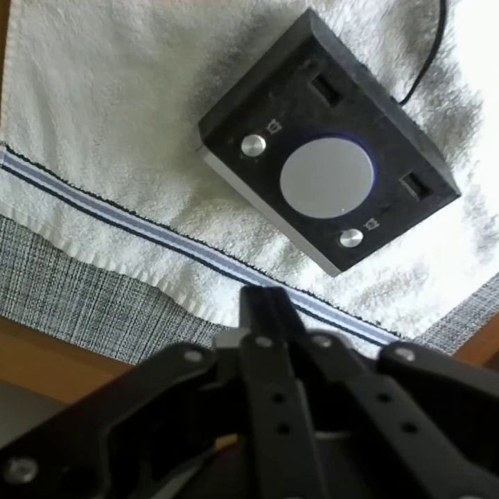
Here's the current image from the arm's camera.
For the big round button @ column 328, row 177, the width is 4 centimeters.
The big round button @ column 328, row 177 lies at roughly 22 centimeters from the camera.
